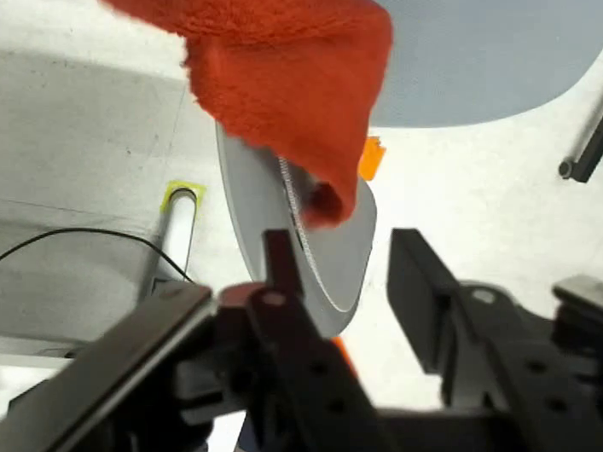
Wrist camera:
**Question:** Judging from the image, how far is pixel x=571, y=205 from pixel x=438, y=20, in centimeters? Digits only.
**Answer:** 101.5

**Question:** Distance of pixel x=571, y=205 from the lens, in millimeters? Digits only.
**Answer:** 1623

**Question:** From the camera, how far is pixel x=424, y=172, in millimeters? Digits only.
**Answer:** 1478

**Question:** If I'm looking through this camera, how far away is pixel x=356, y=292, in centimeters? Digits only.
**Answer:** 47.7

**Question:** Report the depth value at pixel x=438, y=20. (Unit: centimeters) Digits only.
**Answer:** 76.1

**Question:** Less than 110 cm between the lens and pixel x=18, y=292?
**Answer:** nope

